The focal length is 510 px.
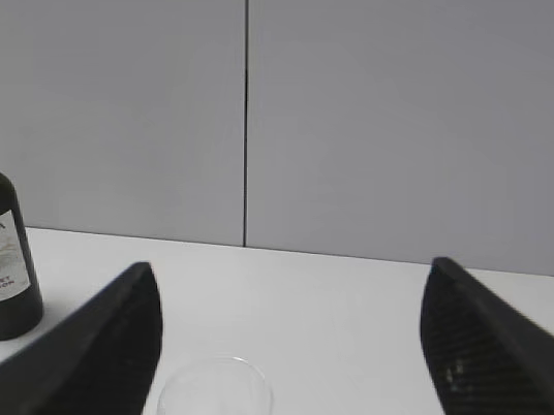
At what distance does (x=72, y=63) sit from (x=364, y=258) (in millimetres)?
379

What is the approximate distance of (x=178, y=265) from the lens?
0.580 m

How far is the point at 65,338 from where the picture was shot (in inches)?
3.44

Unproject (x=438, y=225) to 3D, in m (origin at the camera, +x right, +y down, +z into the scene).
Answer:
(0.182, 0.020, 0.565)

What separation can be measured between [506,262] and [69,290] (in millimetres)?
482

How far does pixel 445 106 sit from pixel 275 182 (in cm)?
19.5

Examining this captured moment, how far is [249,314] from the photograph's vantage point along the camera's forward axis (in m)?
0.516

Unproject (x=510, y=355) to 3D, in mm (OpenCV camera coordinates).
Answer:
(37, 23, 80)

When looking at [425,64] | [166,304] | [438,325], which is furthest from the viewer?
[166,304]

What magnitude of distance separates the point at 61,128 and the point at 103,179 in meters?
0.070

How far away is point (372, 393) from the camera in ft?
1.433

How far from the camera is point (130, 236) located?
625 millimetres

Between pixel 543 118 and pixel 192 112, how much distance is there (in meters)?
0.351

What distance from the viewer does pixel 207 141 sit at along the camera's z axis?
54.6cm

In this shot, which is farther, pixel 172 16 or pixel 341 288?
pixel 341 288

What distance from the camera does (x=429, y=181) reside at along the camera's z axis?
0.537m

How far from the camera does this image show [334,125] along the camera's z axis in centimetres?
51.7

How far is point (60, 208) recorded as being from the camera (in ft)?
2.033

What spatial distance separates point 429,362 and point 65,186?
56.3 centimetres

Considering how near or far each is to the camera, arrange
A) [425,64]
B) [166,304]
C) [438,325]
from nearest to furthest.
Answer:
[438,325]
[425,64]
[166,304]

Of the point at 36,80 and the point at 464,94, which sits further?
the point at 36,80

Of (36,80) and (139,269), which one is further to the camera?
(36,80)

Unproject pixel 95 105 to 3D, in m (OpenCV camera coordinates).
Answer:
(-0.190, -0.107, 0.542)
